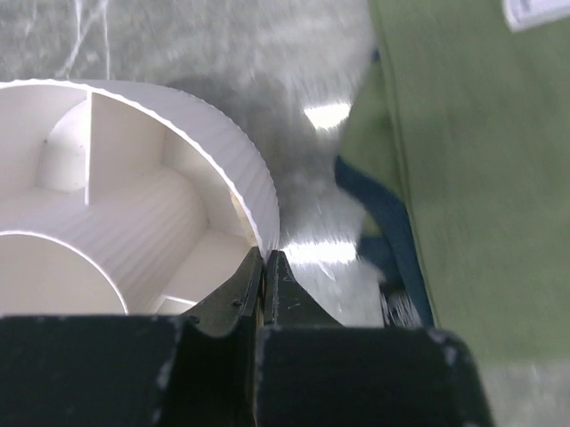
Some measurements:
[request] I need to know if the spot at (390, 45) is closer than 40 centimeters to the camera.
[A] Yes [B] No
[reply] A
